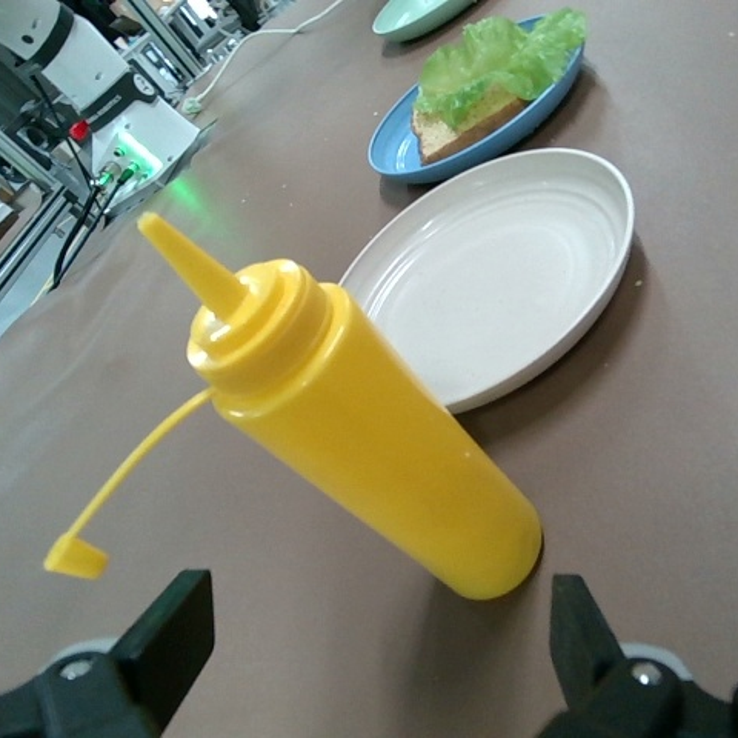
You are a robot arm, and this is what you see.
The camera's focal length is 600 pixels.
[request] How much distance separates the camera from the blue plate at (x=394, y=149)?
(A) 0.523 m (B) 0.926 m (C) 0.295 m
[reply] (A) 0.523 m
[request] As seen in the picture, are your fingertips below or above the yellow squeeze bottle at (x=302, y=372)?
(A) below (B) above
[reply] (A) below
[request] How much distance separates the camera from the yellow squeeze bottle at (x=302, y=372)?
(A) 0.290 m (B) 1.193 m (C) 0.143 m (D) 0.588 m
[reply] (C) 0.143 m
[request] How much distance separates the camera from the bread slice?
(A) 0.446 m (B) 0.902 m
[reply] (A) 0.446 m
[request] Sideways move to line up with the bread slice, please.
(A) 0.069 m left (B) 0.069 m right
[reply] (B) 0.069 m right
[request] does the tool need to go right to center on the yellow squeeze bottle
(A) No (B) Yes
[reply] (A) No
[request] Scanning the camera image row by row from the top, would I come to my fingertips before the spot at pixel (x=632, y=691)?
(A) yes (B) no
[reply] (A) yes
